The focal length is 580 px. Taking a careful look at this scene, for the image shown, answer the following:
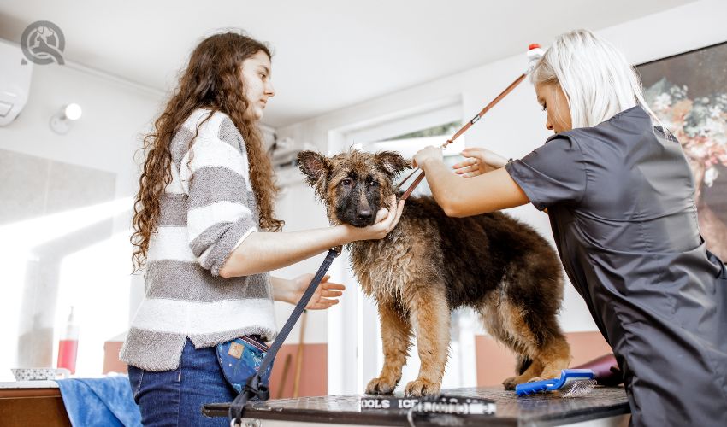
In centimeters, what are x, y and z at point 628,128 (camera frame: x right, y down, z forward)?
(63, -20, 137)

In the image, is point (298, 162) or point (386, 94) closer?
point (298, 162)

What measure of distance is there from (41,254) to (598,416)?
3.65 metres

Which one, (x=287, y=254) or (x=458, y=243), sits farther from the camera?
(x=458, y=243)

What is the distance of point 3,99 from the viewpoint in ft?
11.6

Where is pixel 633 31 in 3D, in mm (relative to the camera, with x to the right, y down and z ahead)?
(1740, -1178, 3709)

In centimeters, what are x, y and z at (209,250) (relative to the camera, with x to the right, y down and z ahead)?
(-39, 9, 145)

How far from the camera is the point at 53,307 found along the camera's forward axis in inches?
149

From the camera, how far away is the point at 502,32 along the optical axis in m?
3.87

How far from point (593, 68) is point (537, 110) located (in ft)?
8.26

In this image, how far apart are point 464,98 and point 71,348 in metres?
3.22

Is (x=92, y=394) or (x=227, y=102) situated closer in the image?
(x=227, y=102)

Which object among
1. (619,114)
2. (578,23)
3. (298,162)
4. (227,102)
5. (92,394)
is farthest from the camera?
(578,23)

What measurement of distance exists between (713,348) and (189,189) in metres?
1.30

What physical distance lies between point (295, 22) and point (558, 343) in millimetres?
2605

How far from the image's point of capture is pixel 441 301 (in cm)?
188

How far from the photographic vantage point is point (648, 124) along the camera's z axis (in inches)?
54.4

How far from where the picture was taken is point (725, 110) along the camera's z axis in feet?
10.6

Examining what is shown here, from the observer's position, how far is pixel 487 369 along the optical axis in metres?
3.88

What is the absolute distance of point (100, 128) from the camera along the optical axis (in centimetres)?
427

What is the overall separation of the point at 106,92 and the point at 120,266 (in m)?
1.33

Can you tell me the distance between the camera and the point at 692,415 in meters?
1.19

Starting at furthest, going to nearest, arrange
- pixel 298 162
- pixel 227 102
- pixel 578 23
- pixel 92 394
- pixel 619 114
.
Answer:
pixel 578 23, pixel 92 394, pixel 298 162, pixel 227 102, pixel 619 114
